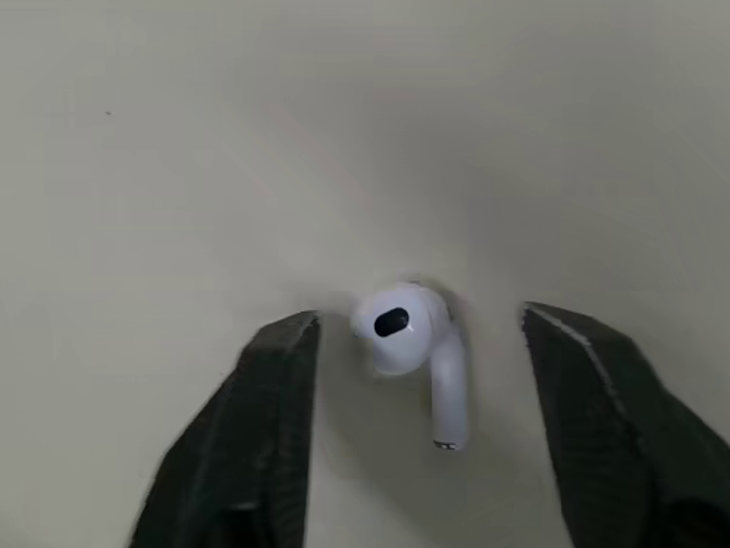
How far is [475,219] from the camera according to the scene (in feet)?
0.340

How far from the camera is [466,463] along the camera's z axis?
4.04 inches

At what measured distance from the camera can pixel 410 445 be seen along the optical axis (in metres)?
0.104

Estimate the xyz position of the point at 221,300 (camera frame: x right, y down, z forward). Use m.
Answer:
(-0.027, 0.005, 0.108)

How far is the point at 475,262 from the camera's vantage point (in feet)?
0.340

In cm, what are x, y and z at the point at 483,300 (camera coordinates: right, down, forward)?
(2.2, 0.5, 10.4)

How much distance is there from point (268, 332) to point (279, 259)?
1.9 cm

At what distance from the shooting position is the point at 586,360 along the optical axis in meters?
0.077

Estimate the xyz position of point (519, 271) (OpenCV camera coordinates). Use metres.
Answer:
(0.028, -0.001, 0.103)

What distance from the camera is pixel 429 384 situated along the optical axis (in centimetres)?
10.4

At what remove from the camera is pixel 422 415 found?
0.342 feet

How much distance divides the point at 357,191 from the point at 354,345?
0.093 ft

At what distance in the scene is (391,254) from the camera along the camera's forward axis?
0.345 feet

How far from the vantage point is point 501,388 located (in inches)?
4.06

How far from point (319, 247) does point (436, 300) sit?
24 millimetres
